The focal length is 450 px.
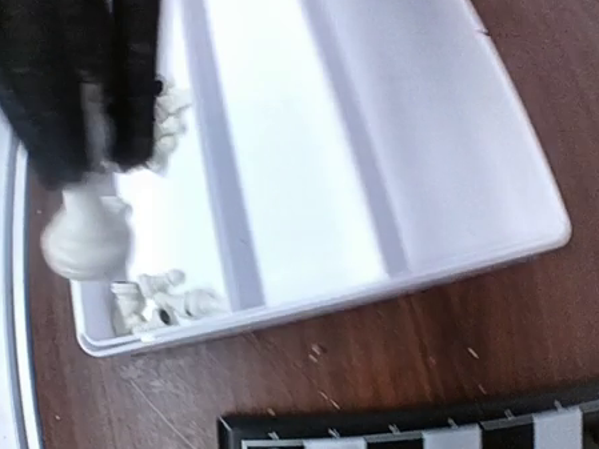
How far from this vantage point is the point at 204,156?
0.911 feet

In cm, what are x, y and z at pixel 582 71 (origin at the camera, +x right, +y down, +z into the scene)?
(21.5, -11.9, 28.7)

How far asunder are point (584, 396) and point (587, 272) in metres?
0.08

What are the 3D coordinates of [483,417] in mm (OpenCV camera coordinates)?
(100, 102, 214)

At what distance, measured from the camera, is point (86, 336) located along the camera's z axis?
21.4cm

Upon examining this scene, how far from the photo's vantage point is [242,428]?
0.22 m

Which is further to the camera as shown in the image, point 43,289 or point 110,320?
point 43,289

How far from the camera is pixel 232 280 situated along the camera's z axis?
0.26 meters

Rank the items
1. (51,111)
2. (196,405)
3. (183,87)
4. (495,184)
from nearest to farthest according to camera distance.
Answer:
(51,111)
(196,405)
(495,184)
(183,87)

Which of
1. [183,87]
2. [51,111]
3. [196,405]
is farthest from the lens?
[183,87]

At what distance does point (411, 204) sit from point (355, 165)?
0.04 m

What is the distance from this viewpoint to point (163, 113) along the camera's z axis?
27.7cm

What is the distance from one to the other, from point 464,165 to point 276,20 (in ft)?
0.55

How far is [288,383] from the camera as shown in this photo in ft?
0.79

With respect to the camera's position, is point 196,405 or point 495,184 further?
point 495,184

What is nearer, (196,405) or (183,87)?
(196,405)

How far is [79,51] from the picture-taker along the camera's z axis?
61 mm

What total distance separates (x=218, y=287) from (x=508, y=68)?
0.25 meters

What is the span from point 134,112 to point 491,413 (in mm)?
228

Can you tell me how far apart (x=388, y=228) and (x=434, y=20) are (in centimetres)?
16.3

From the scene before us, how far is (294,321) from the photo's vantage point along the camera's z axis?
0.25m

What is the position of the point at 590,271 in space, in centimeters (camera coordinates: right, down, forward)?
(18.5, 2.7, 24.7)

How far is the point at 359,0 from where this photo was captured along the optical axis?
307mm
